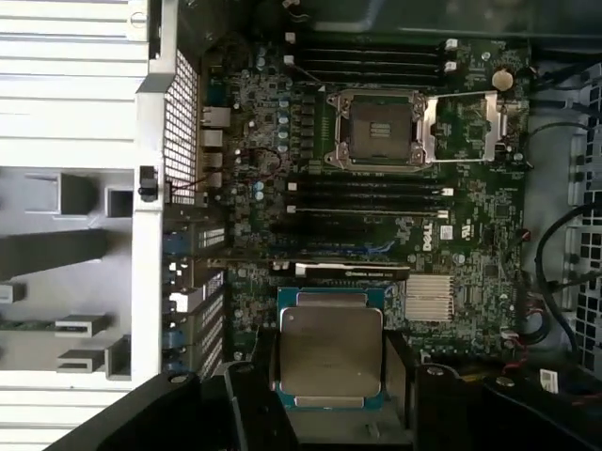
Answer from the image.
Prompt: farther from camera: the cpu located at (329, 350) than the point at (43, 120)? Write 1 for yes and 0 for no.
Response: 0

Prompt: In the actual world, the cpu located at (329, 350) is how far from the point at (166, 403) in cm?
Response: 7.9

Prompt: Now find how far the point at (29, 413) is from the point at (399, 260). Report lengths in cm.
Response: 41.8

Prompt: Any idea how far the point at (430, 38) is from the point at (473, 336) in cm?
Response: 29.0

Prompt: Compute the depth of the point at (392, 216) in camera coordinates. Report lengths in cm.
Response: 35.7

